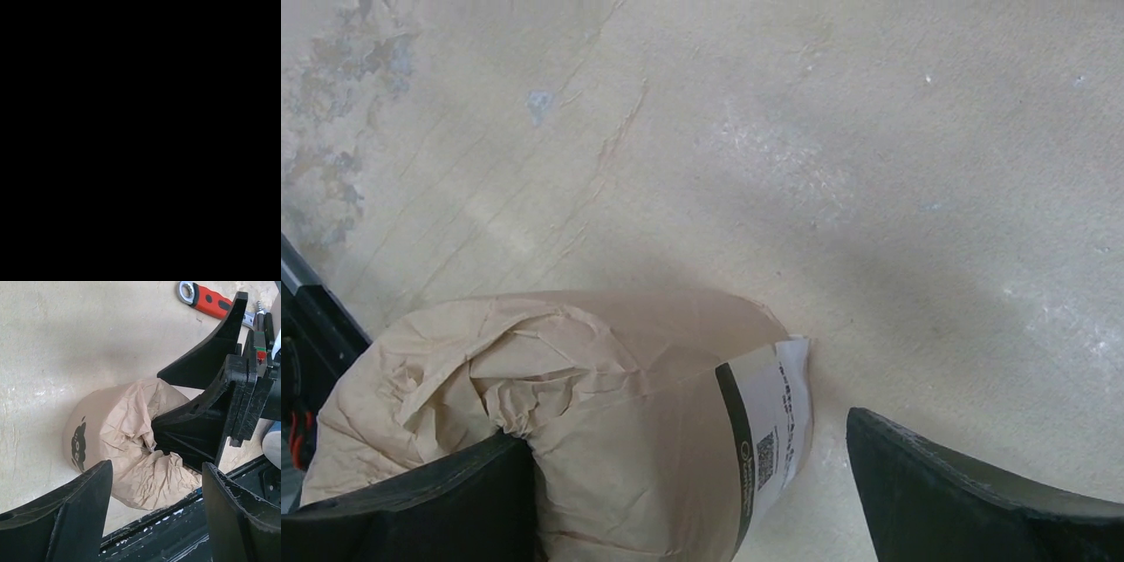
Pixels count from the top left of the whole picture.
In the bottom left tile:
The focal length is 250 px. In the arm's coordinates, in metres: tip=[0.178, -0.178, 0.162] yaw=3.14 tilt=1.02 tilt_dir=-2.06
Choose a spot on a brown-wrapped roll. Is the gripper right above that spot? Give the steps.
Brown-wrapped roll: pixel (105, 427)
Going straight down, the gripper lands at: (121, 457)
Gap right in the image: about -0.012 m
Gap up in the image: about 0.021 m
Image right, in the arm's axes = (cos(yaw), sin(yaw)) = (cos(3.14), sin(3.14)) = (-1.000, 0.002)
Image up, in the arm's axes = (-sin(yaw), cos(yaw)) = (-0.002, -1.000)
Move = gap right * image right + gap up * image up = -0.012 * (-1.000, 0.002) + 0.021 * (-0.002, -1.000) = (0.012, -0.021) m
Target = tip + move = (0.178, -0.178) + (0.012, -0.021) = (0.190, -0.199) m
Distance to move = sqrt(0.012^2 + (-0.021)^2) = 0.024 m
Lined up (within 0.02 m)? 0.024 >= 0.02, so no
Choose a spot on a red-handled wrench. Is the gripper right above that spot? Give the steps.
Red-handled wrench: pixel (208, 298)
Going straight down, the gripper lands at: (121, 457)
Gap right in the image: about 0.193 m
Gap up in the image: about 0.217 m
Image right, in the arm's axes = (cos(yaw), sin(yaw)) = (cos(3.14), sin(3.14)) = (-1.000, 0.002)
Image up, in the arm's axes = (-sin(yaw), cos(yaw)) = (-0.002, -1.000)
Move = gap right * image right + gap up * image up = 0.193 * (-1.000, 0.002) + 0.217 * (-0.002, -1.000) = (-0.193, -0.217) m
Target = tip + move = (0.178, -0.178) + (-0.193, -0.217) = (-0.015, -0.395) m
Distance to move = sqrt((-0.193)^2 + (-0.217)^2) = 0.290 m
Lined up (within 0.02 m)? 0.290 >= 0.02, so no
